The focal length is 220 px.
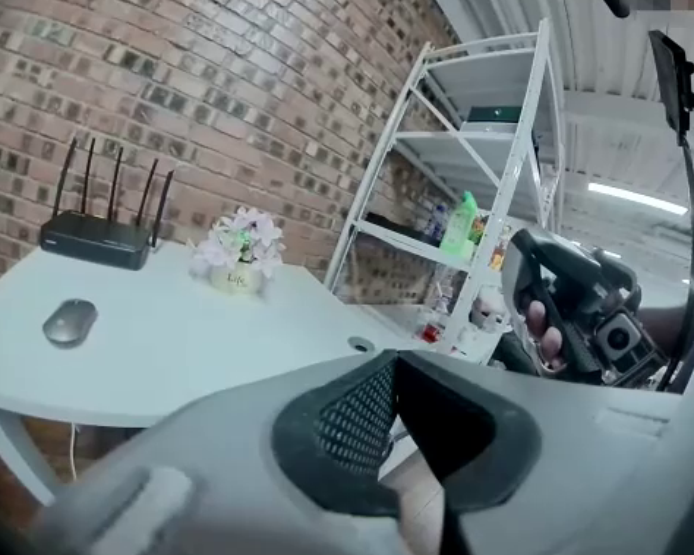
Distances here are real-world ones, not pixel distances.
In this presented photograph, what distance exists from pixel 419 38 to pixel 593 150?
279.9 cm

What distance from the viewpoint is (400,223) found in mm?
1191

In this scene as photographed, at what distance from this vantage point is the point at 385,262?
1.25 m

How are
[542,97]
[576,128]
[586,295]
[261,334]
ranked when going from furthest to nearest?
[576,128] > [542,97] > [261,334] > [586,295]

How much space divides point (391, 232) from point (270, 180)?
18.93 inches

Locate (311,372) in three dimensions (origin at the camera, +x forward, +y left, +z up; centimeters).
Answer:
(8.9, 1.5, -3.8)

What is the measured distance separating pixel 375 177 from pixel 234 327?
0.78 metres

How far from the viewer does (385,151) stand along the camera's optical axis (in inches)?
33.83

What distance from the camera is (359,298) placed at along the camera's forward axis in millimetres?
1236

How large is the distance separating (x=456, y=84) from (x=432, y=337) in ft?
4.22

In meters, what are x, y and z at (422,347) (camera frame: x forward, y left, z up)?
(0.923, -0.318, -0.316)

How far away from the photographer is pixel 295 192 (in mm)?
804

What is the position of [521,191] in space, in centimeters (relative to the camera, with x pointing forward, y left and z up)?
(72.3, -75.6, 36.4)

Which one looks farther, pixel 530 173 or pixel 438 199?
pixel 438 199

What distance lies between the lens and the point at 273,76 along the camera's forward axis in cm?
56.2

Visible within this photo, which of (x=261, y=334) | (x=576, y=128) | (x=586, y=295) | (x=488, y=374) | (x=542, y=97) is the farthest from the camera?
(x=576, y=128)

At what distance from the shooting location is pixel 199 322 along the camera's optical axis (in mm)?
393

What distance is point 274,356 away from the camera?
0.40 m

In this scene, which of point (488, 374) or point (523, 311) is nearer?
point (488, 374)

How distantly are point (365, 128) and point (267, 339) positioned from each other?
88.1 cm

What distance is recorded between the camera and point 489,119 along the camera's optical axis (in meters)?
0.55

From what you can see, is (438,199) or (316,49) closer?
(316,49)

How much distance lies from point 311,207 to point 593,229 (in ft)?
17.44
